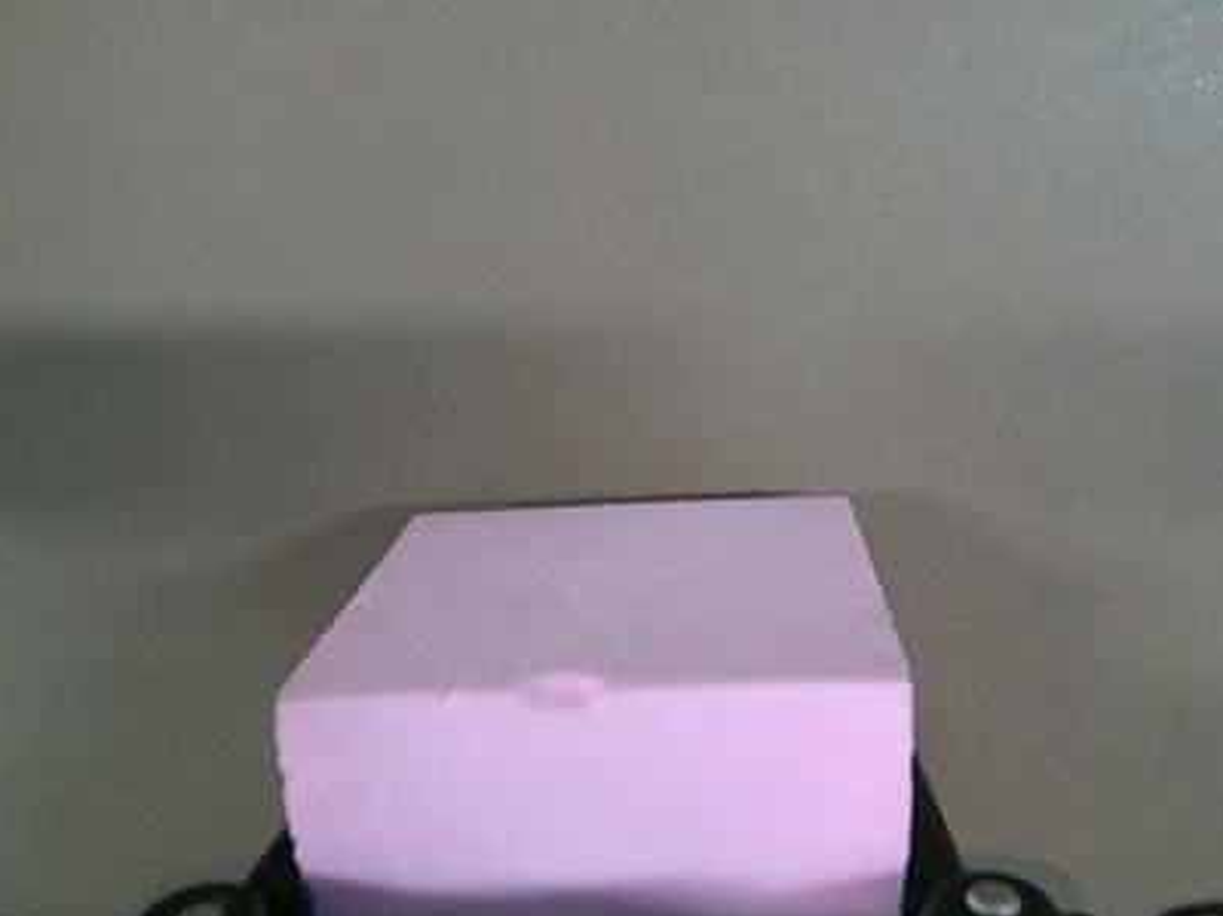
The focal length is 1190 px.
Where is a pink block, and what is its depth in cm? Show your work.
Pixel: (596, 745)
Endpoints: (286, 787), (908, 787)
Size in the image = 908 - 286 = 622 px
Real size ≈ 6.0 cm
Distance = focal length * real size / size in the image = 1190 * 6.0 / 622 = 11.5 cm
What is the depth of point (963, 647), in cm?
18.4
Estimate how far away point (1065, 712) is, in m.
0.185
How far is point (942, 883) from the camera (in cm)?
11.6
